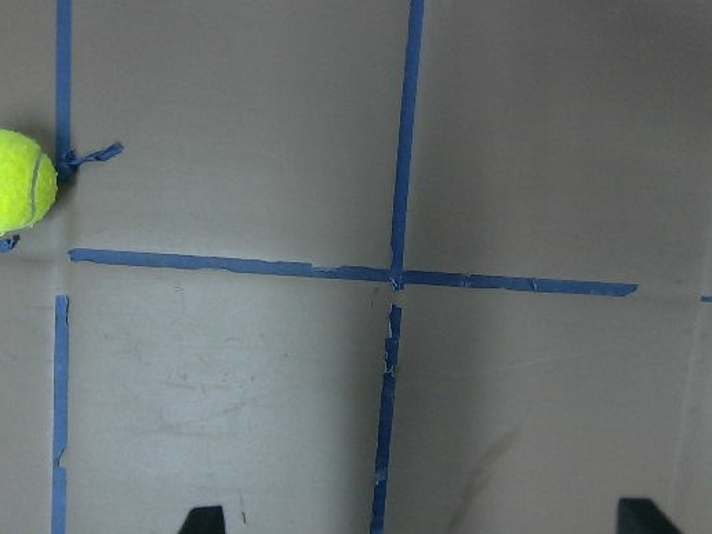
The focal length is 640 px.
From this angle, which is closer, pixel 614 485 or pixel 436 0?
pixel 436 0

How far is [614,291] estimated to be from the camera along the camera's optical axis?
19.12 inches

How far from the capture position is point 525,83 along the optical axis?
1.527ft

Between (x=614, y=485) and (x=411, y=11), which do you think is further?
(x=614, y=485)

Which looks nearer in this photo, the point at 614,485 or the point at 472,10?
the point at 472,10

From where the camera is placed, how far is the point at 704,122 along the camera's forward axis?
0.47 m

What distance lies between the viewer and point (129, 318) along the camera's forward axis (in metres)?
0.47

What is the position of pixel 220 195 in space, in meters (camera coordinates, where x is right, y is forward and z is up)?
(-0.098, 0.464, 0.052)

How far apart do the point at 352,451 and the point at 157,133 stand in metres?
0.28

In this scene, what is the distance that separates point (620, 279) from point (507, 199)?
0.356 feet

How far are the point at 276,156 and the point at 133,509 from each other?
0.29m

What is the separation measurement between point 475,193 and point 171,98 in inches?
8.97

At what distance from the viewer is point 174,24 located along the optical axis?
1.476 feet

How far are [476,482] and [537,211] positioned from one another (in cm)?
21.6

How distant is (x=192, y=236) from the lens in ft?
1.53

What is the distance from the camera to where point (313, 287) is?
475 millimetres

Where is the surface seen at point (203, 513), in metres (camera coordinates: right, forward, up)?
(-0.034, 0.140, -0.054)

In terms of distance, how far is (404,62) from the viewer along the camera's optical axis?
46.0 centimetres

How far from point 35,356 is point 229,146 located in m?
0.21

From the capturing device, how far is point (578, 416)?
495 millimetres

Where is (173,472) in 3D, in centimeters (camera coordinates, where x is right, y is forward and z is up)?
(-14.0, 48.6, -15.7)
